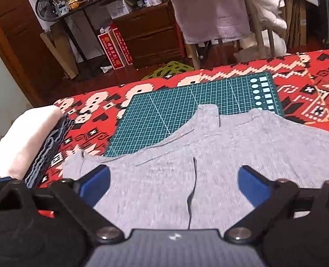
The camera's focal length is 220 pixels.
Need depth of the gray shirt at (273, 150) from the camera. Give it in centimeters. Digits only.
26.2

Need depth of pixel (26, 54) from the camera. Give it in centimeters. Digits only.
203.5

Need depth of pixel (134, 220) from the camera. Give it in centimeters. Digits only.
25.8

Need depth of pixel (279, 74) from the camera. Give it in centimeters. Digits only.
38.5

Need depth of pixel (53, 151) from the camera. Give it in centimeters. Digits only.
44.5

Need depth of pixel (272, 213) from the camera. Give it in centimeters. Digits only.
6.3

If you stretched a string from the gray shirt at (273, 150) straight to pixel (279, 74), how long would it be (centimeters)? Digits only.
20.4

